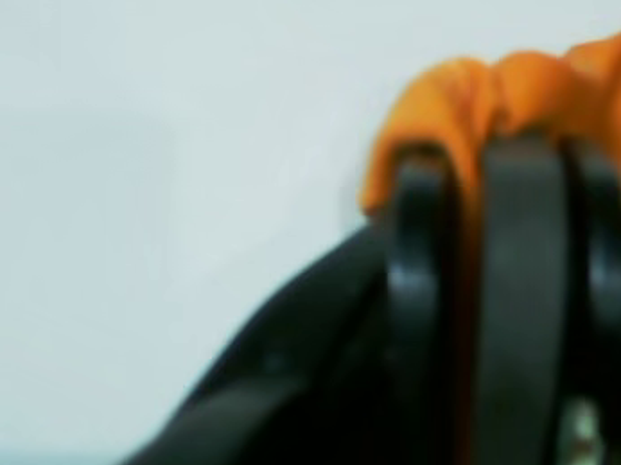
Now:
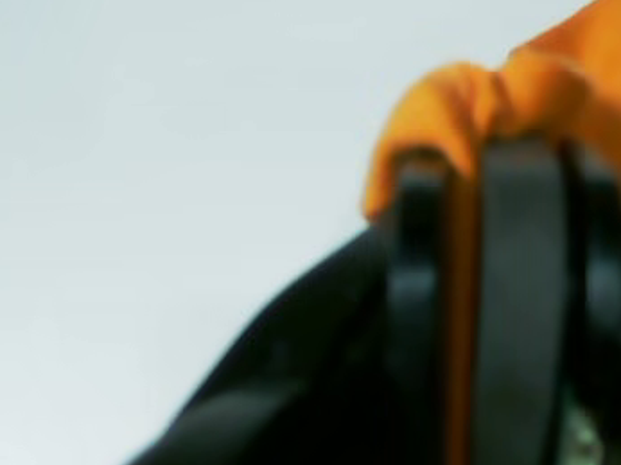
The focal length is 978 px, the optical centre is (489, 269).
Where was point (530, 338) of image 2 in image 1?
moved
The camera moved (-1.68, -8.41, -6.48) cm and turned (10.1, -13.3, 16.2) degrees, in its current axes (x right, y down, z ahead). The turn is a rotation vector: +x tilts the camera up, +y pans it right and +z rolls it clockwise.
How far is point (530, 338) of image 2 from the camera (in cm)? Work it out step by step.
In image 1: it moved, so can't triangulate
Depth by eye ≈ 9.5 cm
